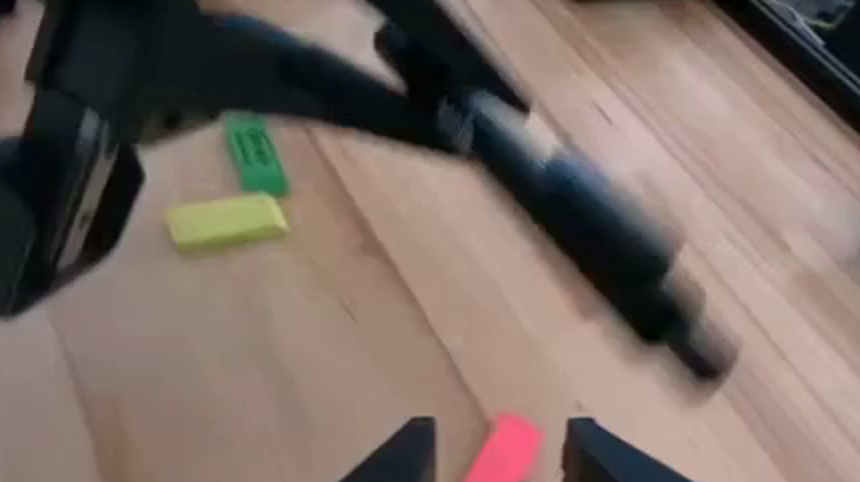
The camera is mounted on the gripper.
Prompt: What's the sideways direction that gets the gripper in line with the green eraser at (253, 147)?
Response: left

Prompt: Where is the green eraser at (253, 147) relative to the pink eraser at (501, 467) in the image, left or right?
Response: left

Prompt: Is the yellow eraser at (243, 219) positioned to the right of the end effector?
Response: No.

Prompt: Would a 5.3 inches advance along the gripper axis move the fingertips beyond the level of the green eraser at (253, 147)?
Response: No.

